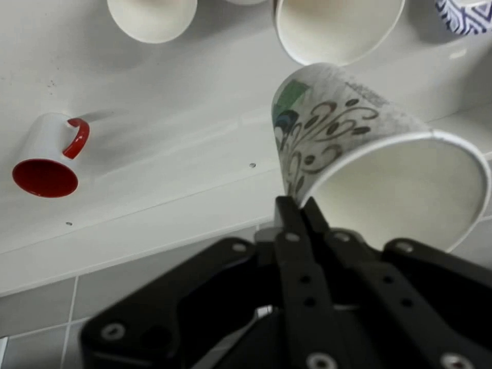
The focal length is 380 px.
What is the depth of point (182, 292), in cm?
10.0
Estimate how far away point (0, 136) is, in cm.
61.9
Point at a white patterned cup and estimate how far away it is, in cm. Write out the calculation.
Pixel: (394, 177)
Edge pixels: (272, 111), (473, 226)
Span in the image = √((473 − 272)² + (226 − 111)²) = 232 px
True span ≈ 11.9 cm
Depth = focal length × true span / span in the image = 380 × 11.9 / 232 = 19.5 cm
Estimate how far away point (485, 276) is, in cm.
10.6
